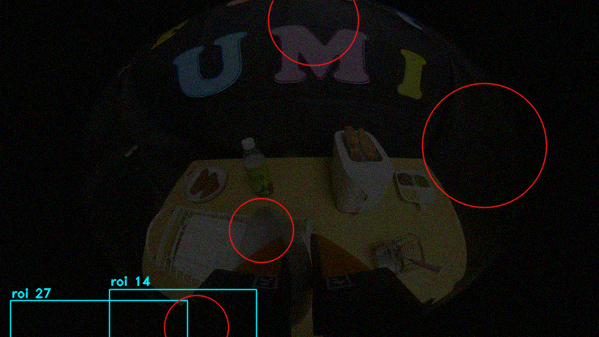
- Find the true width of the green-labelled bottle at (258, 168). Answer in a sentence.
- To fit around the green-labelled bottle at (258, 168), the fingers should spread 5.6 cm.
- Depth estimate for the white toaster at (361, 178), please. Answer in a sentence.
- As far as I can tell, the white toaster at (361, 178) is 29.3 cm from the camera.
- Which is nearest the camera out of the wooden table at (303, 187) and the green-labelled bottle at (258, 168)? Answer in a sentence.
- Of the wooden table at (303, 187) and the green-labelled bottle at (258, 168), the camera is closer to the green-labelled bottle.
